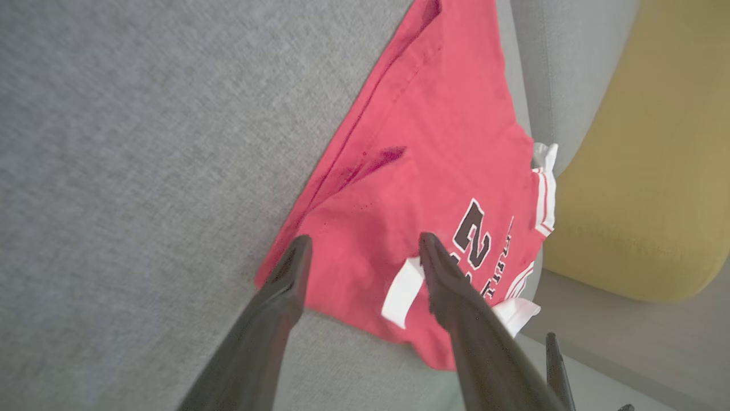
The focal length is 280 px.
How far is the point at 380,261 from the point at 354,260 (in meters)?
0.015

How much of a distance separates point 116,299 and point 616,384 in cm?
122.6

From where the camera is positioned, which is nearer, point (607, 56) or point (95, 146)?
point (95, 146)

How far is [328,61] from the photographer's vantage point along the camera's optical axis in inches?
4.89

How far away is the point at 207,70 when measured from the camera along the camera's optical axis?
0.095 m

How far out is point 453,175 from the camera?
8.30 inches

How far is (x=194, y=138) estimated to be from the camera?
0.324 feet

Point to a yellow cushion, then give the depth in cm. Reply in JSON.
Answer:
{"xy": [644, 170], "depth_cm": 63.2}

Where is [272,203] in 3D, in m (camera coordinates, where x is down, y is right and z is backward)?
(-0.006, -0.041, -0.124)

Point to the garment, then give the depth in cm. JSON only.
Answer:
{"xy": [433, 143], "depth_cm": 18.4}

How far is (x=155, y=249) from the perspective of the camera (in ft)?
0.330

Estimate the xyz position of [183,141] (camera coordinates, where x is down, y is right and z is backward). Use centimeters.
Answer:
(-2.7, -6.4, -9.7)

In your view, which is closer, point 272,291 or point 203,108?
point 272,291

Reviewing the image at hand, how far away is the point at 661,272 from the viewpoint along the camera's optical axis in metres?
0.584

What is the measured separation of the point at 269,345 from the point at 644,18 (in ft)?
4.632

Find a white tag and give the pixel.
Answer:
(402, 291)

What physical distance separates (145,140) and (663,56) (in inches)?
48.80

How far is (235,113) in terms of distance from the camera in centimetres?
10.5

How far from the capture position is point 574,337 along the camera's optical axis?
30.78 inches

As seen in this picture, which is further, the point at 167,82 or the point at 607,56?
the point at 607,56
